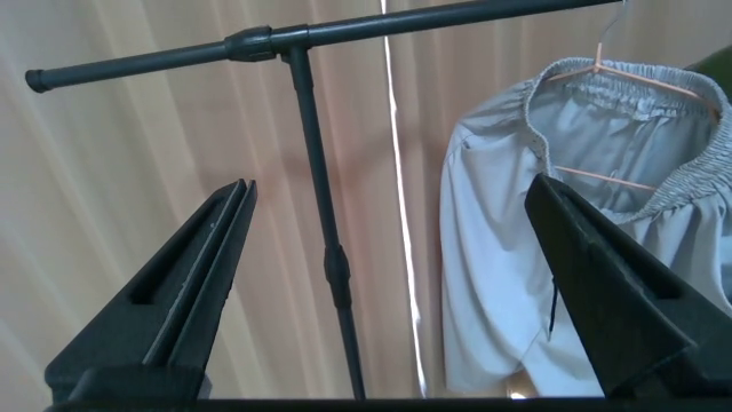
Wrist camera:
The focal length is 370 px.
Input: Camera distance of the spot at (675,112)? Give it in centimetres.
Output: 32.8 cm.
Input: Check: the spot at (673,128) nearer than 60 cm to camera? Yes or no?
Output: Yes.
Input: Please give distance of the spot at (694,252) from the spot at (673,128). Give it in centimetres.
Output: 11.4 cm.
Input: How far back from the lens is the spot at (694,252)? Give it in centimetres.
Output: 32.0 cm.
